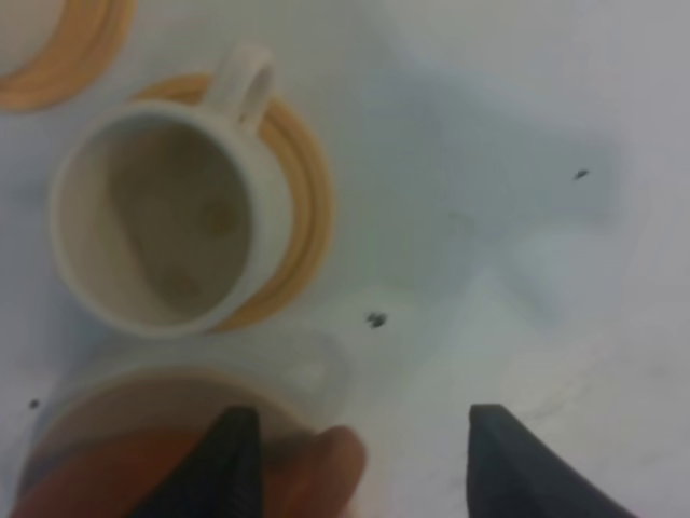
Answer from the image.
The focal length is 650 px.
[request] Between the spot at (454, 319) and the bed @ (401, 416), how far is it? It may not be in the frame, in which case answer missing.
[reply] missing
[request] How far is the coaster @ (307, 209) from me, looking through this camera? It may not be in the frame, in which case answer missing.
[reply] 202 millimetres
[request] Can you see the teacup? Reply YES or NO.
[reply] YES
